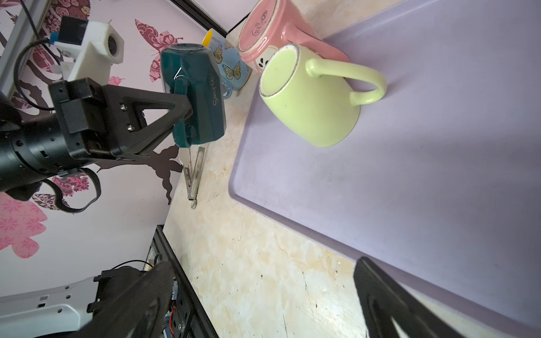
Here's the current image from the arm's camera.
> sideways + vertical offset from gripper axis to the dark green mug located at (190,73)
Give it in meters. Count right and up as positive.
[-0.090, 0.076]
> What horizontal-and-vertical displacement aligns the gripper with the light green mug located at (307,93) in meters? Count right and up as positive.
[0.041, 0.062]
> Give me the range from the camera to the tray located at (421,195). Give it in meters.
0.165
> Tool tip moves 0.08m along its heading. Still short of the light green mug located at (307,93) afterwards? Write 1 for yes and 0 for no.
1
> Does the tray located at (421,195) lie on the left-hand or right-hand side of the gripper?
right
